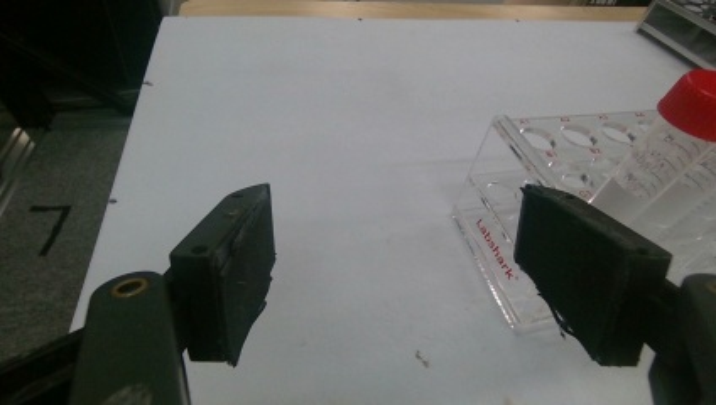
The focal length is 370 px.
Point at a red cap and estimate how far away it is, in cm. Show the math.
Pixel: (688, 105)
Edge pixels: (686, 75), (686, 132)
Size in the image = 132 - 75 = 57 px
Physical size ≈ 1.6 cm
Depth = focal length · physical size / size in the image = 370 · 1.6 / 57 = 10.4 cm
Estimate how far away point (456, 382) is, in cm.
16.4
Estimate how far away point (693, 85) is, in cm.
10.0
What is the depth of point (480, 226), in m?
0.202
